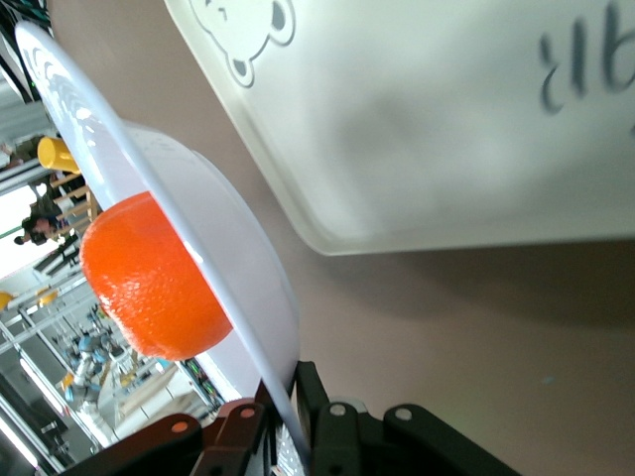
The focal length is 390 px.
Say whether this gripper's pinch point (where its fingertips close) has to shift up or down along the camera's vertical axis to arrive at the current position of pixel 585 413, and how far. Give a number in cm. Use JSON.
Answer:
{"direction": "down", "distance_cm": 4.9}

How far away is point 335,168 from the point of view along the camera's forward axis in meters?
0.285

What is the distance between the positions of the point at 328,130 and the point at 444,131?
9.1cm

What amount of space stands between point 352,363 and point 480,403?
189 millimetres

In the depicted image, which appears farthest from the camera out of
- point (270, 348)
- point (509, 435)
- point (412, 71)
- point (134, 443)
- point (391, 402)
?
point (391, 402)

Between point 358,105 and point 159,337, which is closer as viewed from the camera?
point 159,337

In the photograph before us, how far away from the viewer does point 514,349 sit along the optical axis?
254mm

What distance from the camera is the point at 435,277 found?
27.4 cm

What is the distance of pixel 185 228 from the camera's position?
10.5cm

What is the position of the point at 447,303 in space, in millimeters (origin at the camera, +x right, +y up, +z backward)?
(93, -47, -279)

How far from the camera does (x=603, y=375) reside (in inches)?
8.40

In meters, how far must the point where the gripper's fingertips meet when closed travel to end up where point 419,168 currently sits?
0.138

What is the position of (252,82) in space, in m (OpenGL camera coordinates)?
(-0.053, 0.123, -0.300)

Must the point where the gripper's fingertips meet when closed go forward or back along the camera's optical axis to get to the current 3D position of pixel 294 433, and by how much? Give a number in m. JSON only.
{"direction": "back", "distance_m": 0.048}

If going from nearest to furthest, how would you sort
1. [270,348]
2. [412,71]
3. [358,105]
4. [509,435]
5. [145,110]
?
[270,348]
[412,71]
[358,105]
[509,435]
[145,110]

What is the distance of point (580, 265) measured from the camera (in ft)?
0.616

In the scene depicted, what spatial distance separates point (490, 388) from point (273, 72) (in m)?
0.289

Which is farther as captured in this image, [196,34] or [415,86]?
[196,34]

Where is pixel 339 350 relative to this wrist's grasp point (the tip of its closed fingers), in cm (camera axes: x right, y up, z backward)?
(3.6, -8.2, -32.5)

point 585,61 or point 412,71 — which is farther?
point 412,71

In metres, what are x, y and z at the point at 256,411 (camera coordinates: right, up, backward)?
(-0.020, -0.053, -0.118)

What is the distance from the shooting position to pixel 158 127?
52.0 cm

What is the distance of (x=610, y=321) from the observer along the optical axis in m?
0.193

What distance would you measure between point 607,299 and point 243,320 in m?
0.180

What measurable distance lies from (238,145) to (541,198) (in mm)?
281

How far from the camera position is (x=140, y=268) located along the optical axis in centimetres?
14.6

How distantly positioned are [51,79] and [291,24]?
144 millimetres
